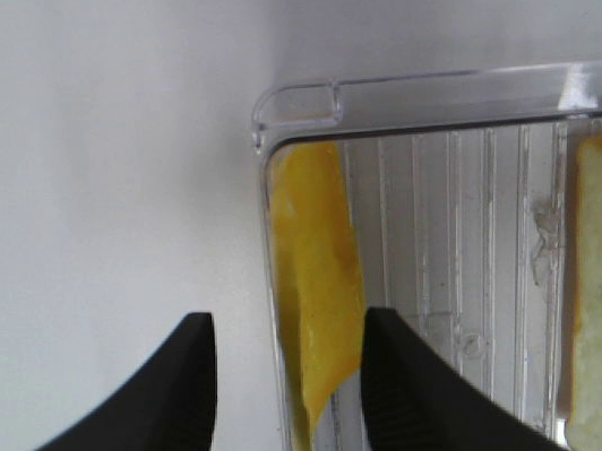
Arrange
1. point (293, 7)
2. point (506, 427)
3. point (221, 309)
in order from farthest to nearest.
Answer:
point (221, 309) > point (293, 7) > point (506, 427)

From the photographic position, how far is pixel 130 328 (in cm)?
19.6

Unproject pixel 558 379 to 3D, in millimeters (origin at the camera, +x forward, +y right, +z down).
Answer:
(206, 92, 55)

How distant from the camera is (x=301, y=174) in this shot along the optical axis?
0.135m

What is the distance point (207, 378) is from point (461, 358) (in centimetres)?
12.3

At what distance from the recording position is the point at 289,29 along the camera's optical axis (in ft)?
0.560

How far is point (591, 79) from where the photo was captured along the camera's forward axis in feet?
0.588

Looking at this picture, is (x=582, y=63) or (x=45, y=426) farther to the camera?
(x=45, y=426)

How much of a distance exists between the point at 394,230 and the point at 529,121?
0.181 feet

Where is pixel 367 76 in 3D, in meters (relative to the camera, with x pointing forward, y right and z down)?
(0.176, 0.021, -0.047)

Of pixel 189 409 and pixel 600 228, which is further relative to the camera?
pixel 600 228

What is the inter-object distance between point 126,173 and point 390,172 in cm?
8.7

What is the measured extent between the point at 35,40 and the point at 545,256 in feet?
0.590

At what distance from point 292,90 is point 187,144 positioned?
0.038m

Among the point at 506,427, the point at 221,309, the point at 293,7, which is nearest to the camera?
the point at 506,427

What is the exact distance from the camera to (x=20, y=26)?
0.166m

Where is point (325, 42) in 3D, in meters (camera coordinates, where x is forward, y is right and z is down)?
(0.172, 0.008, -0.057)

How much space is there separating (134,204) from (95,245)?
20 mm

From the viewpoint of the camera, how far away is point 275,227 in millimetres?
131

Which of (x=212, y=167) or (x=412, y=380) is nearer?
(x=412, y=380)

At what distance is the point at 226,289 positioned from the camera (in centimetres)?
19.4

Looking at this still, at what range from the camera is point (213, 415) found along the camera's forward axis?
12.0 cm

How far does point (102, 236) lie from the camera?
0.611 feet
